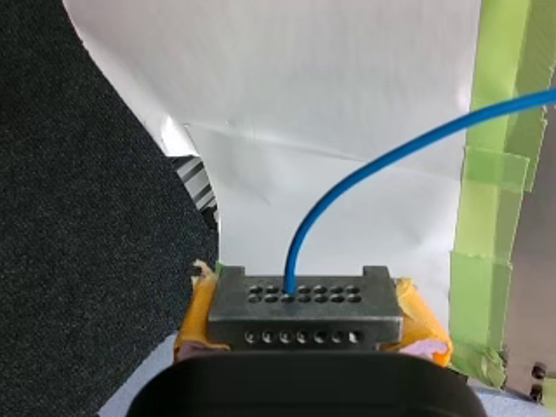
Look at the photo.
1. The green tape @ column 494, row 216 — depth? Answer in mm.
353 mm from the camera.
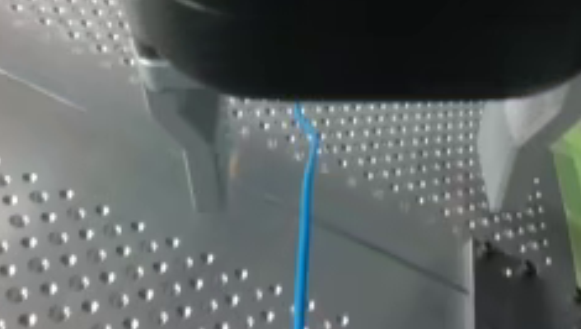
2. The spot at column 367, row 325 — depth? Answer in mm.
407 mm from the camera.
